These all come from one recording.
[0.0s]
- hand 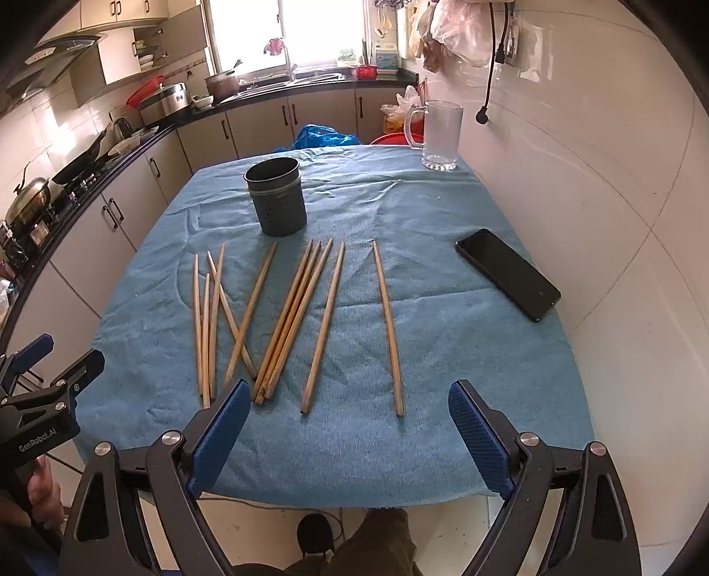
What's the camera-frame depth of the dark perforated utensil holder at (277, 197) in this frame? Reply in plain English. It's 13.4 in away.
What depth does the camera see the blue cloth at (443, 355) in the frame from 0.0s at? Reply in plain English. It's about 10.6 in away.
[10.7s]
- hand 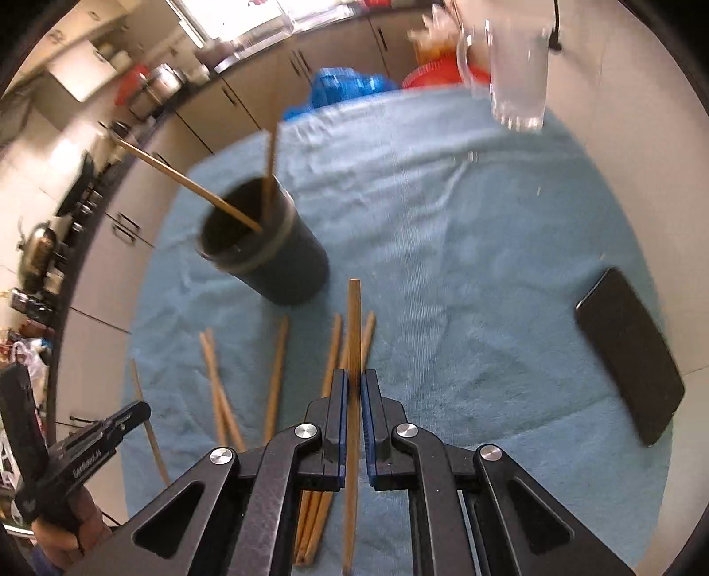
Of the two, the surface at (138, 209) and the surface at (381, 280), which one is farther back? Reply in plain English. The surface at (138, 209).
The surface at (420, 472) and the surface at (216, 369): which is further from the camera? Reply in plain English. I think the surface at (216, 369).
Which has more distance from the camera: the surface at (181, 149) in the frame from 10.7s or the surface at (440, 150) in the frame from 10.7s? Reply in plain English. The surface at (181, 149) in the frame from 10.7s is more distant.
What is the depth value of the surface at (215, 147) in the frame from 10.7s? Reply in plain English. About 50.3 in.
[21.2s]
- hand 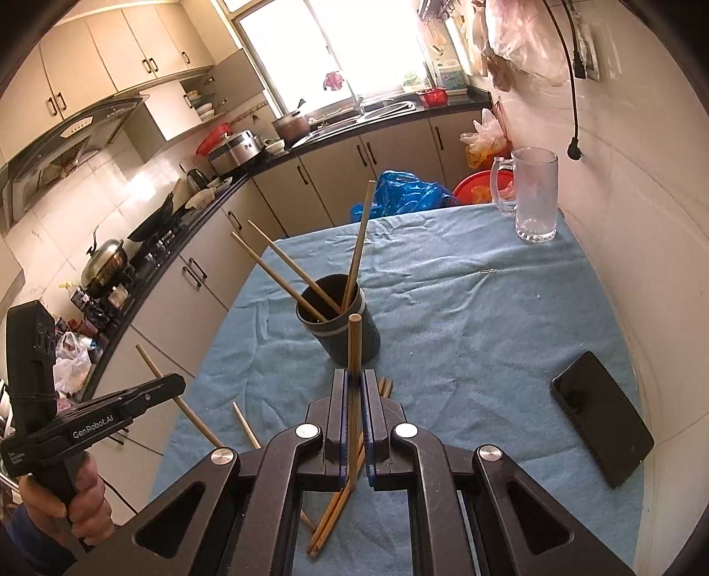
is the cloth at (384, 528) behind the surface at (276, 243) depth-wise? no
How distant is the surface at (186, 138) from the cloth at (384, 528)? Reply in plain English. roughly 92.2 in
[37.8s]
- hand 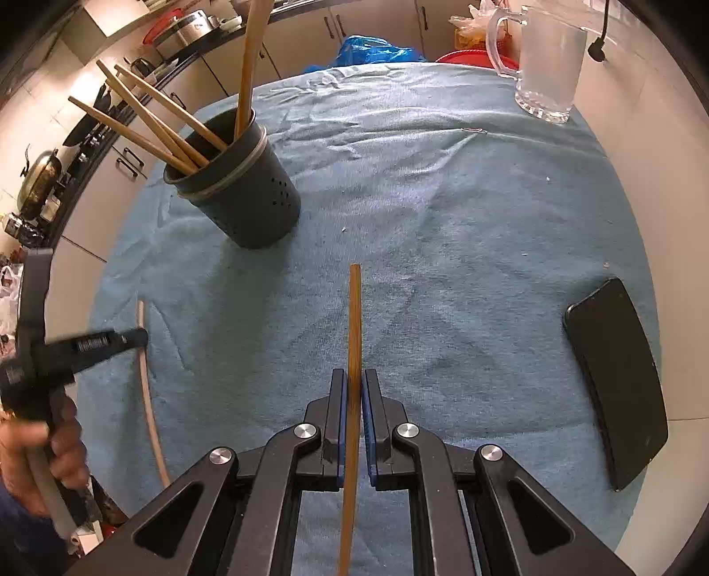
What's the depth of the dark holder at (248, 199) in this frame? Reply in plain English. Somewhere near 6.9 in.
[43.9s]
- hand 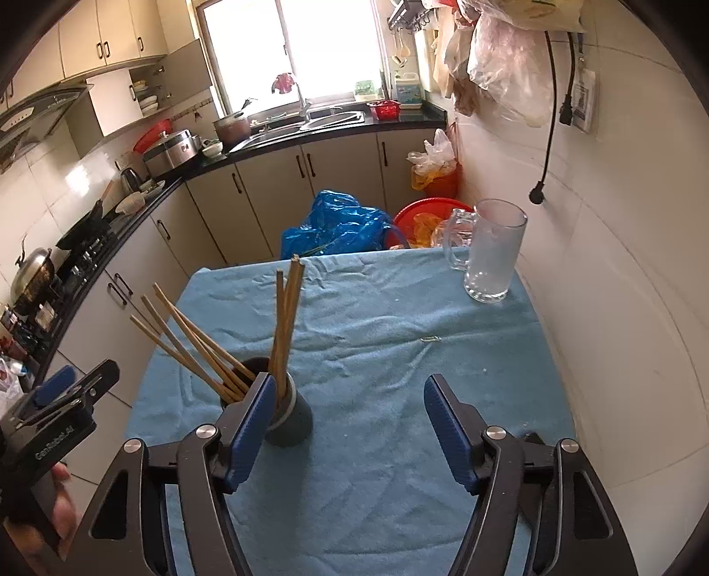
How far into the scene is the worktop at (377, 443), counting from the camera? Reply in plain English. Somewhere near 11.7 in.
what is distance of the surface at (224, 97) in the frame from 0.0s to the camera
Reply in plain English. 50.2 in from the camera.
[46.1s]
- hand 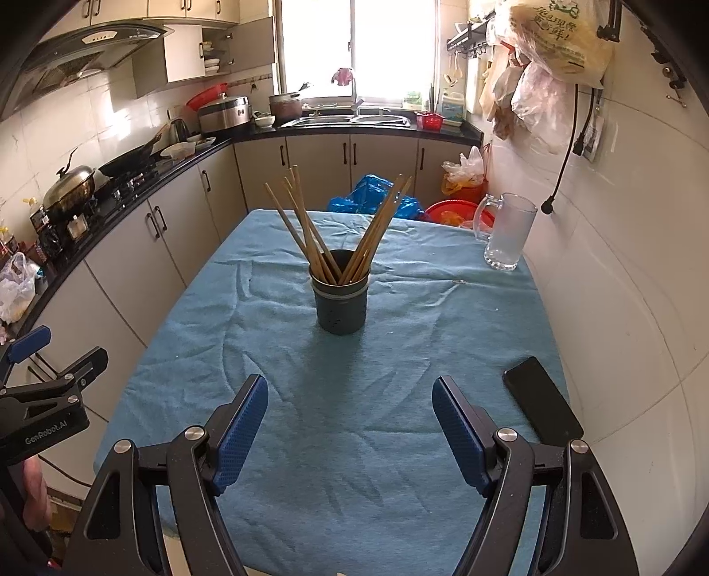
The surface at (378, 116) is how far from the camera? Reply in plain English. Its depth is about 55.9 in.
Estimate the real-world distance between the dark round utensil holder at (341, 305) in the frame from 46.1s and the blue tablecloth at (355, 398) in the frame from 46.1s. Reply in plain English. Close to 4.8 in.
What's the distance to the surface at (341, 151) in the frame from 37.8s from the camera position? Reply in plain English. Looks like 9.7 in.
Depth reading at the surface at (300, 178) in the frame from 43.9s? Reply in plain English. It's 50.5 in away.
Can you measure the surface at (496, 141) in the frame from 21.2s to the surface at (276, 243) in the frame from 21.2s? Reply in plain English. approx 38.2 in
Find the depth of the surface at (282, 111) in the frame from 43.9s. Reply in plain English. About 58.6 in from the camera.
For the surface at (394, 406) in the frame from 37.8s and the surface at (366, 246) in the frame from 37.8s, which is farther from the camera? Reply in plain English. The surface at (366, 246) in the frame from 37.8s is further away.
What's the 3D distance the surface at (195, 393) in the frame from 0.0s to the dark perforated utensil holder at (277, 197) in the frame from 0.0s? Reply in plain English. Somewhere around 10.5 in.
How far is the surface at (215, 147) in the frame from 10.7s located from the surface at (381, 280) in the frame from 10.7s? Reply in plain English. 63.7 in or so.
